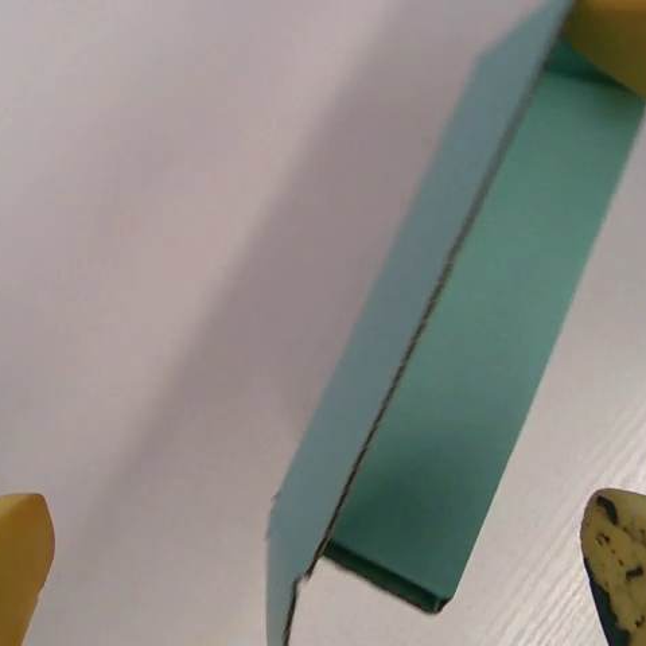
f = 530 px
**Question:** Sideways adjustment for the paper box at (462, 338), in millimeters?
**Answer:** right: 40

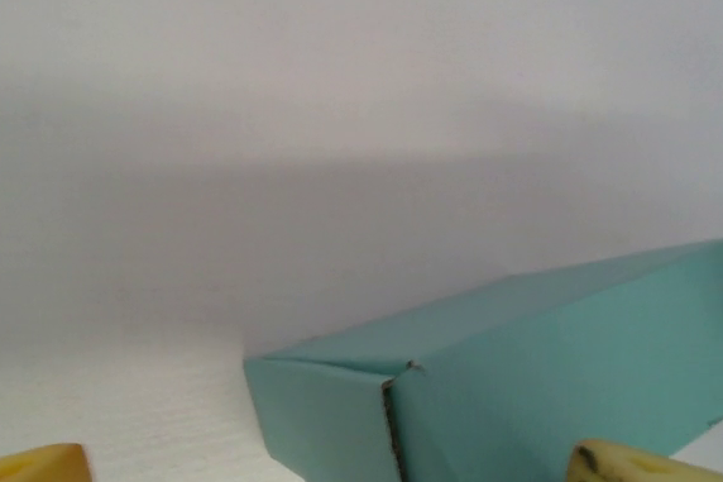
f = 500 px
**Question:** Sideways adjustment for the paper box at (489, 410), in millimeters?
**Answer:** right: 32

